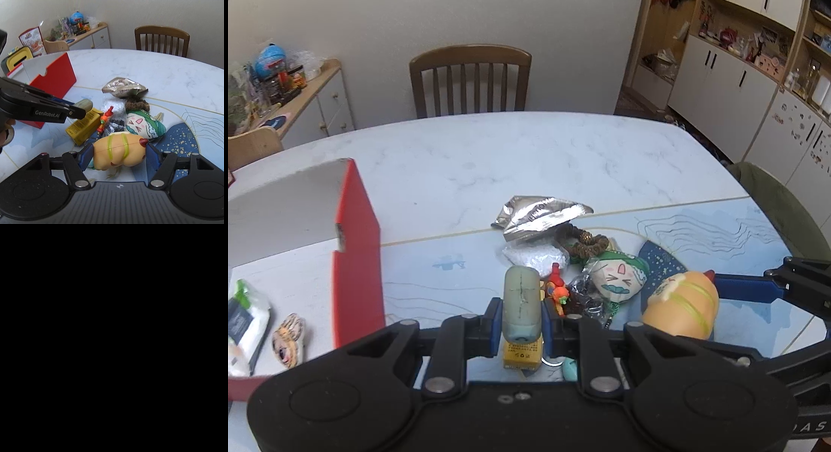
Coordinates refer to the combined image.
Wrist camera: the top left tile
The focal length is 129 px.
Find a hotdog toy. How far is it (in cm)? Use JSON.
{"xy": [119, 151], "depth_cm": 13.3}
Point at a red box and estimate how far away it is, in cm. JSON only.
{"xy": [55, 74], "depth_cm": 30.6}
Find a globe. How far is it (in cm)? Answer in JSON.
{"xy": [76, 17], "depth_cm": 89.5}
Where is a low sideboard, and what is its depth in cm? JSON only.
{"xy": [93, 37], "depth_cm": 88.0}
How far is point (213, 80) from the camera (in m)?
0.343
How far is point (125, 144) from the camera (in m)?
0.138
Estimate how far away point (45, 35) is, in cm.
70.0
